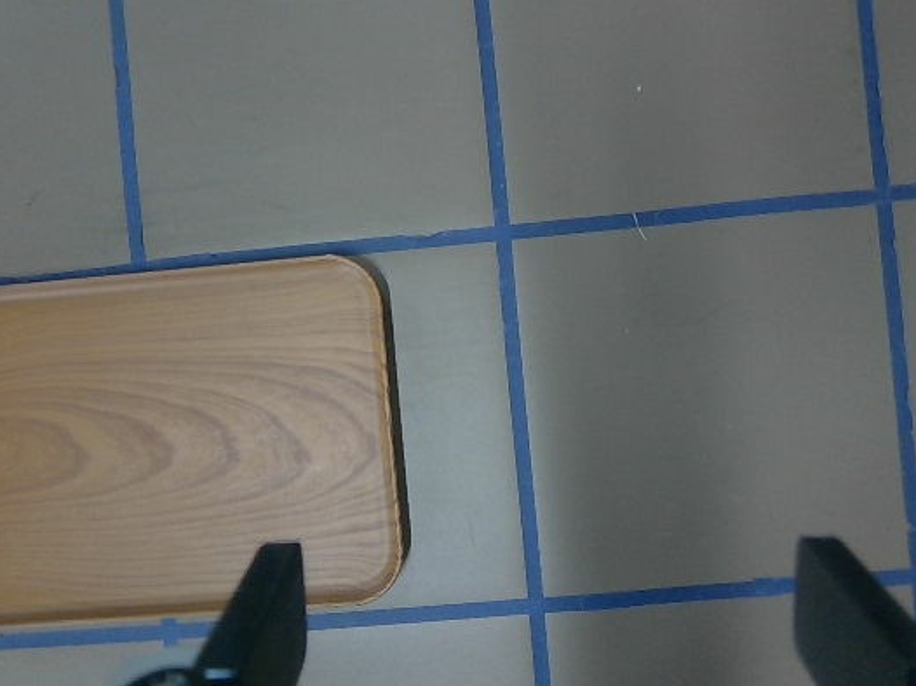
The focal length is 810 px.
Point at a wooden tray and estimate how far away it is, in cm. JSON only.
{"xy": [164, 434], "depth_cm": 53.3}
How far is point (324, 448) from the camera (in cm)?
52.7
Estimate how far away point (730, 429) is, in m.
0.515
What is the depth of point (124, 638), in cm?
53.3
